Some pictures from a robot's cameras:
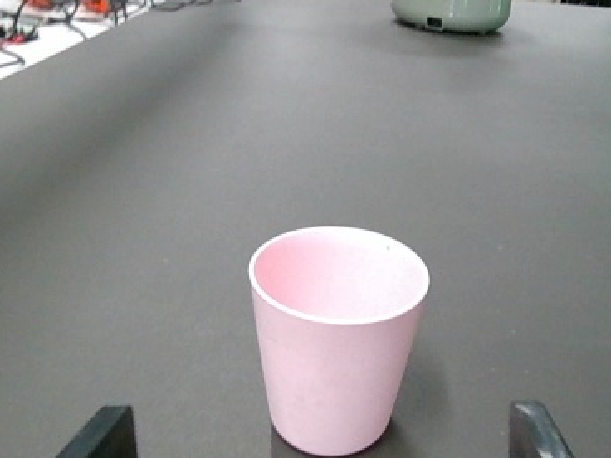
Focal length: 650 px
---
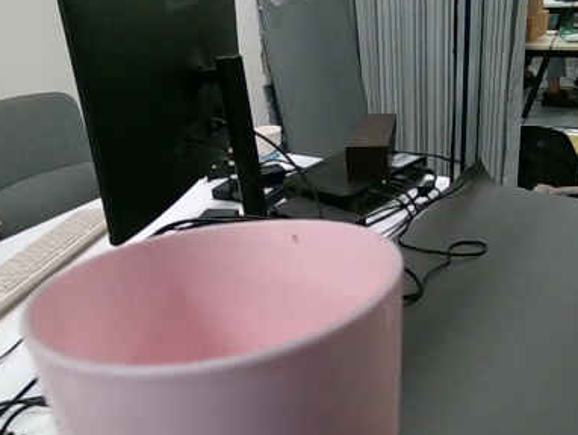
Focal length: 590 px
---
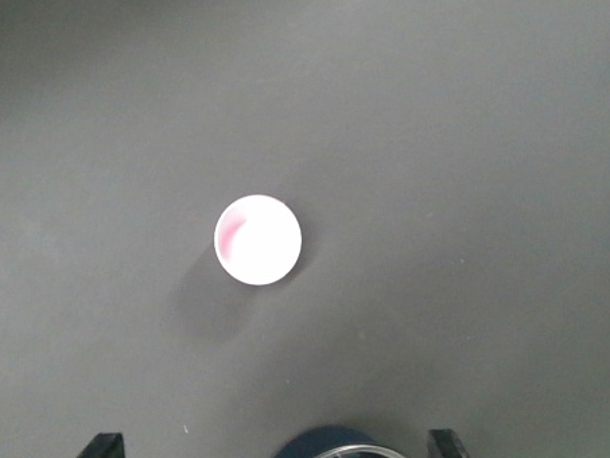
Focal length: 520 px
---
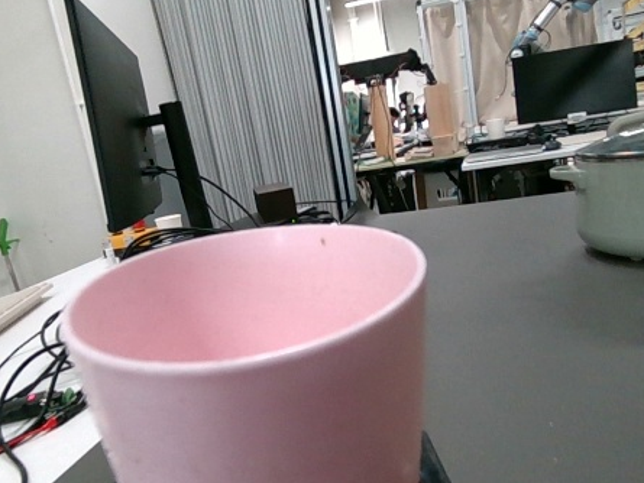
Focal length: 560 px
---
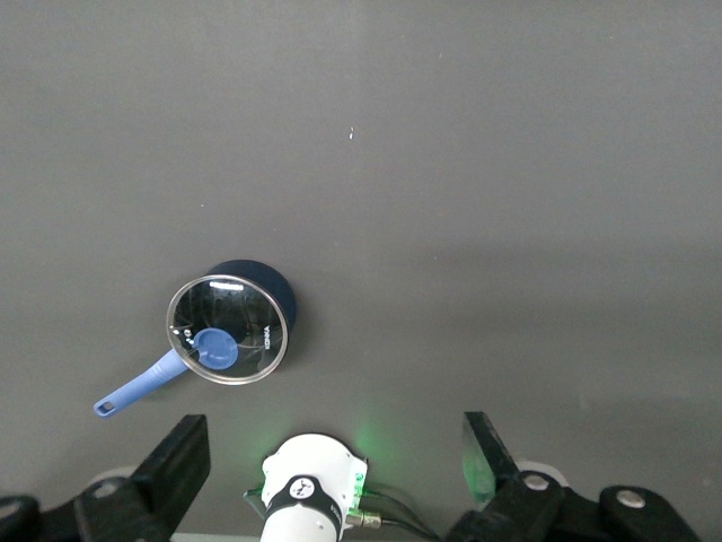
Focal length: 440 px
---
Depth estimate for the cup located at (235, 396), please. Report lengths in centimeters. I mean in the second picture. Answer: Its depth is about 7.7 cm.
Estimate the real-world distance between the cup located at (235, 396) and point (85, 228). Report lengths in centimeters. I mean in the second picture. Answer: That's roughly 117.4 cm.
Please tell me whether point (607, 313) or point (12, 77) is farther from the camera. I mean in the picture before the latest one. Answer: Point (12, 77), I'd say.
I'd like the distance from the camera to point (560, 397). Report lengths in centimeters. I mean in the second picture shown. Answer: Its depth is about 62.2 cm.
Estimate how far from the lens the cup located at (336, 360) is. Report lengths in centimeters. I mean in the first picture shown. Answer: About 25.1 cm from the camera.
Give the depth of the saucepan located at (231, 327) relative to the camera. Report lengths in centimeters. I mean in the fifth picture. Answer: Approximately 59.5 cm.
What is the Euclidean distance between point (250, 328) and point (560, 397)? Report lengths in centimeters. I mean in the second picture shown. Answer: Somewhere around 59.3 cm.
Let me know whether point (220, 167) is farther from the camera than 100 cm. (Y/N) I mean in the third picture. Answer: N
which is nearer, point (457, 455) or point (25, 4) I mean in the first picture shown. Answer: The closer one is point (457, 455).
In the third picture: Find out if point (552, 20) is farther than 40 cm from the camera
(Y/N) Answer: Y
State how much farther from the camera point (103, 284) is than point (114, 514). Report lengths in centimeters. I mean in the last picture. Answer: 59.6 cm farther.
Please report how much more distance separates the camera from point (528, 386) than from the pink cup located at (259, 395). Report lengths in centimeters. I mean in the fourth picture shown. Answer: by 37.4 cm
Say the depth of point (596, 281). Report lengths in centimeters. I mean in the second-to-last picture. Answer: It's about 66.5 cm away.
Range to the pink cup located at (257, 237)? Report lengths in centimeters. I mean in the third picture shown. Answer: The camera is 50.3 cm from the pink cup located at (257, 237).
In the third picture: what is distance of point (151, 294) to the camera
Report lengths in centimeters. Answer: It's about 50.2 cm away.
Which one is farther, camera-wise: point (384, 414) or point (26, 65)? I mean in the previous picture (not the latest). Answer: That would be point (26, 65).
